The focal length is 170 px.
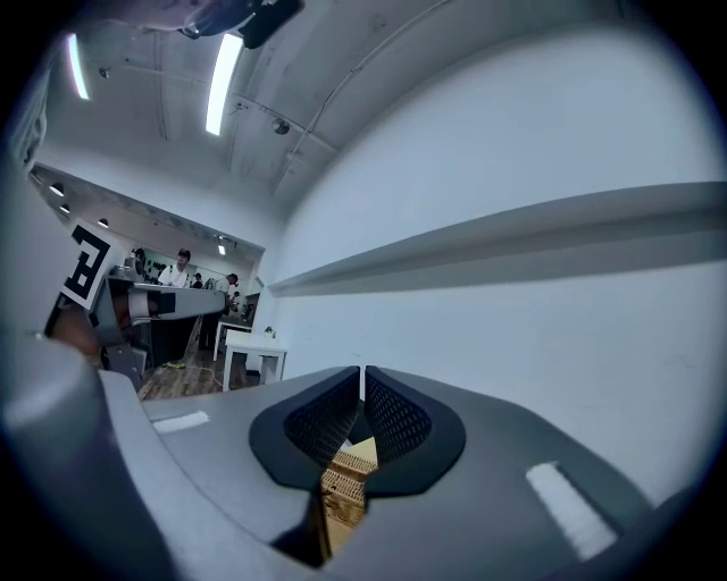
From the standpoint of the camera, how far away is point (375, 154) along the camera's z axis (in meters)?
1.010

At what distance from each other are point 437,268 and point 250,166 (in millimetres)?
3228

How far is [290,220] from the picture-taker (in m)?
2.528

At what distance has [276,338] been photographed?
1.878 metres

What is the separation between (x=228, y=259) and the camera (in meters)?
5.437

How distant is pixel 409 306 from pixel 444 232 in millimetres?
338

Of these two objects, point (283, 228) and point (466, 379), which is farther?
point (283, 228)

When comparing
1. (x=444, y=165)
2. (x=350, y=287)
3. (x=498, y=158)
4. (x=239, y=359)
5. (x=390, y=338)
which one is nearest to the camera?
(x=498, y=158)

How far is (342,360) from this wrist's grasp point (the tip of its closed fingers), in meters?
0.918

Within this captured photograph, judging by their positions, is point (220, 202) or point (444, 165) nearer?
point (444, 165)

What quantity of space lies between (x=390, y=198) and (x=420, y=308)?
0.518 m

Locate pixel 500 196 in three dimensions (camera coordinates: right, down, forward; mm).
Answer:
(375, -247, 374)

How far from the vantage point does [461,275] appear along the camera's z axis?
1.880 ft

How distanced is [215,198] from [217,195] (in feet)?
0.191

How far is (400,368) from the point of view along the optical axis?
65.8cm

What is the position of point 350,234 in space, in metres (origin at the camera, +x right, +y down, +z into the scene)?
(-0.086, -0.280, 0.917)

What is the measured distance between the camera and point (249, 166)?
2.136 m

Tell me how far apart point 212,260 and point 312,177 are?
5.751 m

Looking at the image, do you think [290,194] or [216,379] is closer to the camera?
[216,379]

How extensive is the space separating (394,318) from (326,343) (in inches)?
22.58

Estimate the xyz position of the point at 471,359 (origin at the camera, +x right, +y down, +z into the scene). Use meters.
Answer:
(0.341, 0.239, 0.476)

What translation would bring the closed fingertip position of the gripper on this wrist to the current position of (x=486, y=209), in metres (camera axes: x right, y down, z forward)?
(0.346, -0.267, 0.295)

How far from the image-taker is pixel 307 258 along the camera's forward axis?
52.89 inches

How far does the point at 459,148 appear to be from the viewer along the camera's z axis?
0.514 meters

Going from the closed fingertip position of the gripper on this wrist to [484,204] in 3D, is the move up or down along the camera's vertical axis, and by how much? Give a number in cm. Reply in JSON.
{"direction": "up", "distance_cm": 28.4}

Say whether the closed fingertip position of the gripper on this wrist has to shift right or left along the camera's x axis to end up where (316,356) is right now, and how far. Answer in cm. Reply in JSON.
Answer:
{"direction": "left", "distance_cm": 34.7}

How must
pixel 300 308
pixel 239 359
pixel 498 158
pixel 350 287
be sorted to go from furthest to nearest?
pixel 239 359 → pixel 300 308 → pixel 350 287 → pixel 498 158
